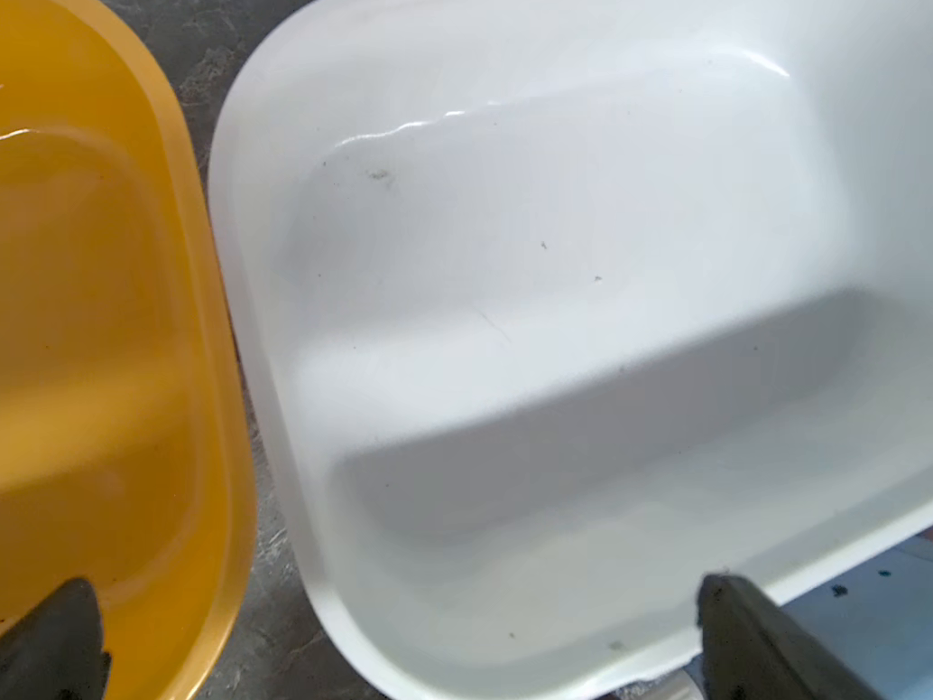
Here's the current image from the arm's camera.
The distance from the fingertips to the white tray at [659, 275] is 168 mm.
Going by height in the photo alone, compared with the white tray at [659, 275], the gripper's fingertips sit lower.
